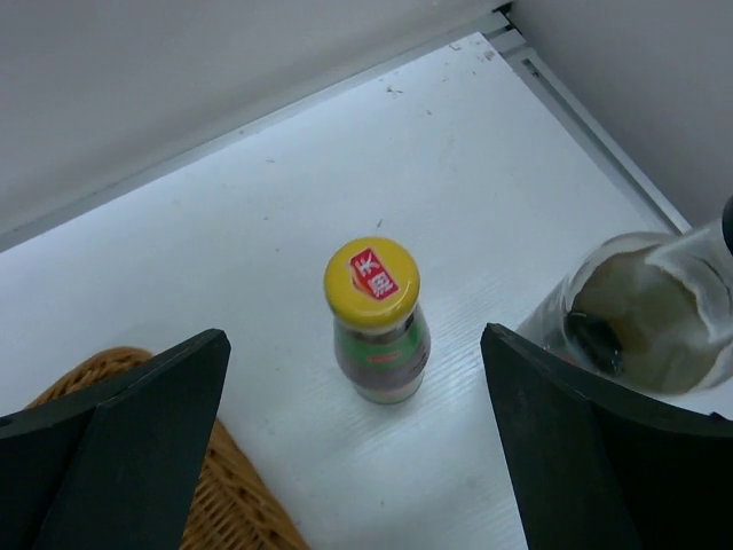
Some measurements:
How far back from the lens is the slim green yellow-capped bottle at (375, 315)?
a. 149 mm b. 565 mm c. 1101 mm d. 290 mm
a.
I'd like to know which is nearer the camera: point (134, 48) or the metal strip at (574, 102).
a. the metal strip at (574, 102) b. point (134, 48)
b.
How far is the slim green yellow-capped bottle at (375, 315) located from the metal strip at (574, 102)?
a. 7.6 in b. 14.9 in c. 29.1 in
b.
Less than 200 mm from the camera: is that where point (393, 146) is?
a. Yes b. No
b.
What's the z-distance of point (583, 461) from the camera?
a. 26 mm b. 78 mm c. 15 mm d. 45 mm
b.
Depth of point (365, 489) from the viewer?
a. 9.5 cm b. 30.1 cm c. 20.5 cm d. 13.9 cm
b.
